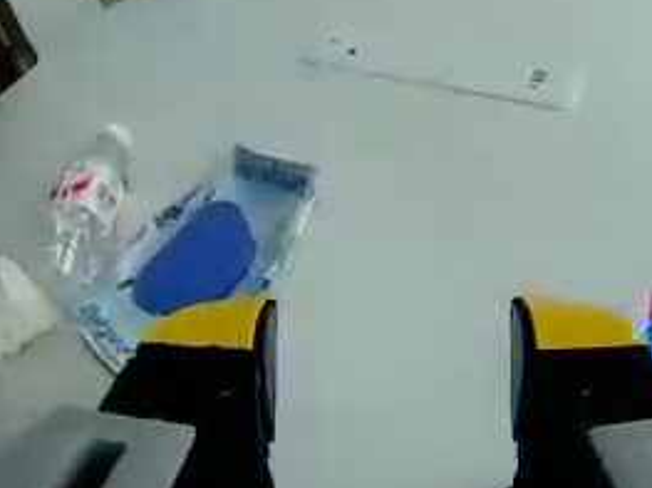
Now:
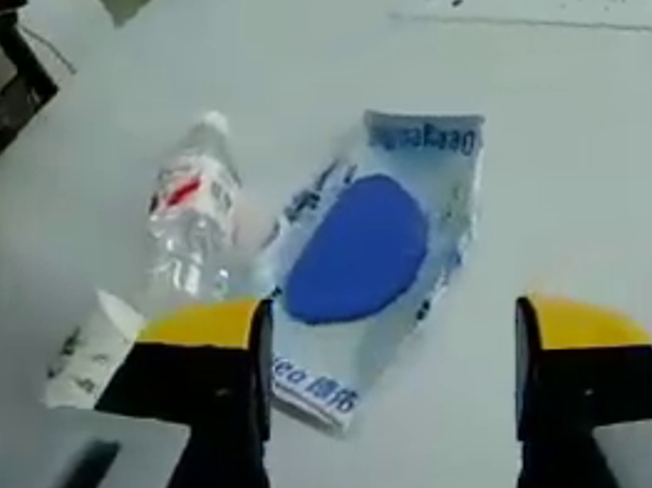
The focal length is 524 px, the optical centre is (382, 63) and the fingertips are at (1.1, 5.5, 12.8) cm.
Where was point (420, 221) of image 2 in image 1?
[249, 245]
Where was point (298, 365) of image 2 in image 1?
[122, 336]
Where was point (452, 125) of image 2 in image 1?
[292, 169]
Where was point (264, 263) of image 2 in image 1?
[126, 257]
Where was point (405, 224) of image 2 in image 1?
[238, 245]
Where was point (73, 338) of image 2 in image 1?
out of view
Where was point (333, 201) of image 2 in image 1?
[191, 217]
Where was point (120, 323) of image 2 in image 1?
[5, 282]
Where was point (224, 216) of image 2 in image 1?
[106, 214]
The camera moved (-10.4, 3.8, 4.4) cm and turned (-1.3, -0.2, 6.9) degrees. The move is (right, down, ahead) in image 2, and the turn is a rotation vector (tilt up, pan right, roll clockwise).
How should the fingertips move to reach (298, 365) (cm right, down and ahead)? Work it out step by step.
In image 1: (122, 336)
Lens distortion: too large to triangulate
Estimated depth ≈ 25.4 cm
Right of the camera ≈ -4.7 cm
Down from the camera ≈ 16.8 cm
Offset = (right, down, depth) - fingertips = (-4.7, 16.8, 25.4) - (1.1, 5.5, 12.8) = (-5.8, 11.3, 12.6) cm
Would the fingertips close on that exact spot? no
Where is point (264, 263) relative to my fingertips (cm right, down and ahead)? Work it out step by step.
In image 1: (126, 257)
Lens distortion: too large to triangulate
Estimated depth ≈ 31.9 cm
Right of the camera ≈ -7.8 cm
Down from the camera ≈ 13.1 cm
Offset = (right, down, depth) - fingertips = (-7.8, 13.1, 31.9) - (1.1, 5.5, 12.8) = (-8.9, 7.6, 19.1) cm
Would the fingertips close on that exact spot? no
